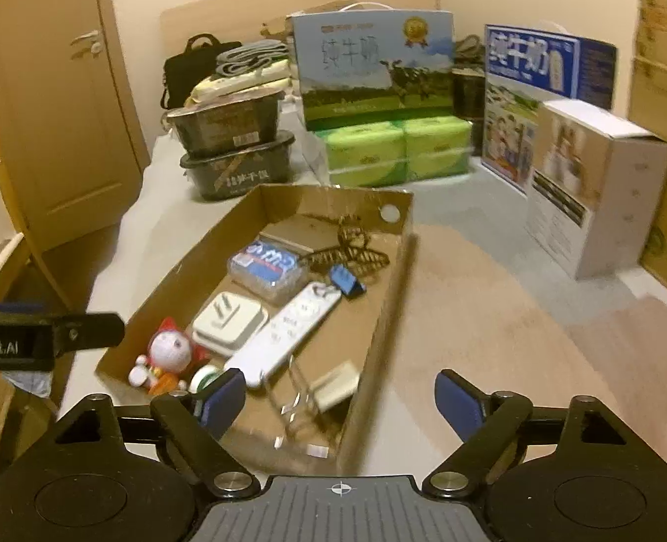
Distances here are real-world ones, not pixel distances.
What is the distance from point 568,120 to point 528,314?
22.3cm

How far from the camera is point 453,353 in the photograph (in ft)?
1.054

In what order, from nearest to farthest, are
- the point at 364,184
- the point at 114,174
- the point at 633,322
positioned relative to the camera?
1. the point at 633,322
2. the point at 364,184
3. the point at 114,174

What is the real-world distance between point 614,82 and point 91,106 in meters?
1.923

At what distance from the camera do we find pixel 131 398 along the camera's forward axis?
0.248m

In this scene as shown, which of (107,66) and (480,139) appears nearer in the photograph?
(480,139)

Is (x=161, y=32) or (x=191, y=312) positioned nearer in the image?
(x=191, y=312)

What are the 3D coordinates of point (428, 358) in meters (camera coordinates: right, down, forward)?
(0.086, 0.078, 0.320)

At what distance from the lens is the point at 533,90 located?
455mm

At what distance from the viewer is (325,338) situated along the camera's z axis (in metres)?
0.350

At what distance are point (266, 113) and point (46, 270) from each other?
42.36 inches

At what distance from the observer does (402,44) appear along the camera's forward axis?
20.56 inches

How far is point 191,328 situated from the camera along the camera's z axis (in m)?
0.372

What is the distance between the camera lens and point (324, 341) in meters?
0.347

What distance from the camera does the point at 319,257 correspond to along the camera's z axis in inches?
16.19

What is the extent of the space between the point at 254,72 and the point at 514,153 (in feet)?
2.971

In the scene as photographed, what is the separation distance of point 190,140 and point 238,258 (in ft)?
0.968

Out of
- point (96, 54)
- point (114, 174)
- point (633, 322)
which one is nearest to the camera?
point (633, 322)

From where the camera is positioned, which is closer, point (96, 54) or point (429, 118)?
point (429, 118)

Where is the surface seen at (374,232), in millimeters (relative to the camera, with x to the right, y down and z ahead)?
(54, -51, 485)

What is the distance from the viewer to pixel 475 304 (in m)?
0.369

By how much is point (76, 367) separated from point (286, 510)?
16.68 inches

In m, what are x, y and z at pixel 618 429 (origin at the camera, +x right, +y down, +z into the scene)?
(0.067, 0.036, 0.061)
